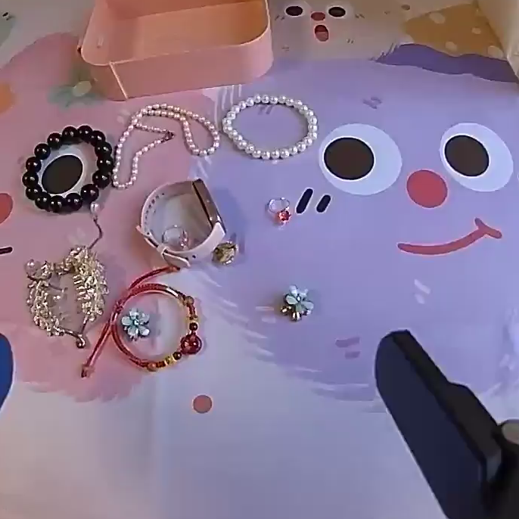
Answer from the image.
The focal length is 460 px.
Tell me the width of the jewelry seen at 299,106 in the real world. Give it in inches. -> 3.1 inches.
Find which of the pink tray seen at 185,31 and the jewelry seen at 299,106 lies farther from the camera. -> The pink tray.
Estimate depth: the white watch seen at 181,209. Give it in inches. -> 14.0 inches.
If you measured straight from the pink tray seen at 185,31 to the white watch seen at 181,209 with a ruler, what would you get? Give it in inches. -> 8.3 inches.
